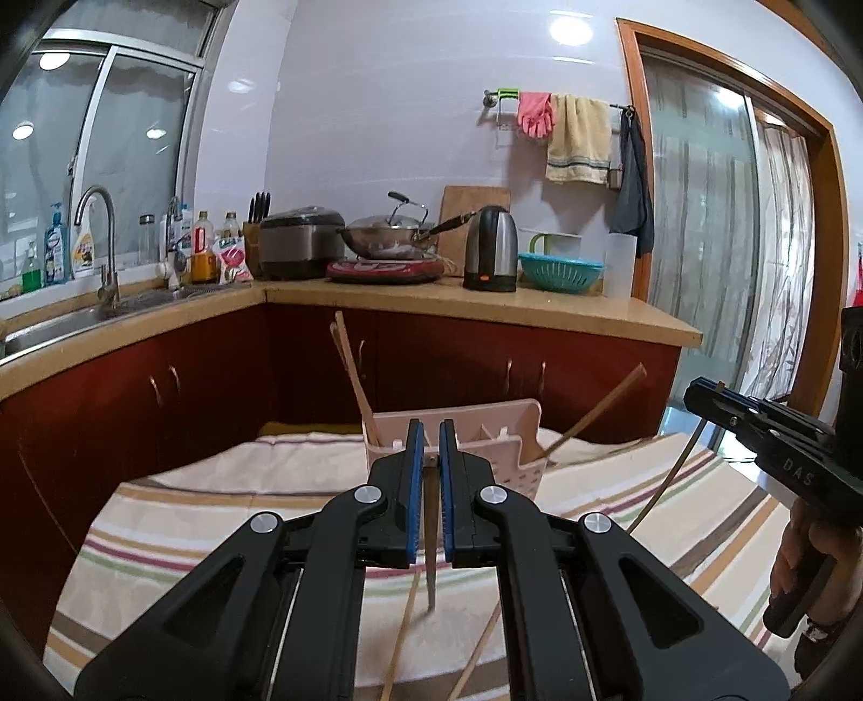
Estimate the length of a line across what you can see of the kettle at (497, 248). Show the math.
Physical size: about 13.7 cm
Opposite edges: (465, 246), (517, 250)
Size in pixels = sqrt((517 - 465)^2 + (250 - 246)^2) = 52 px
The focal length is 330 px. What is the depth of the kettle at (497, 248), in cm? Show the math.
Depth = focal length * physical size / size in pixels = 330 * 13.7 / 52 = 86.9 cm
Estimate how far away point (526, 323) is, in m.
0.674
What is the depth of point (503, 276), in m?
0.833
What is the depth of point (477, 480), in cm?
8.6
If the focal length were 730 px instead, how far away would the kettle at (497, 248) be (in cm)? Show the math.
Depth = focal length * physical size / size in pixels = 730 * 13.7 / 52 = 192.3 cm
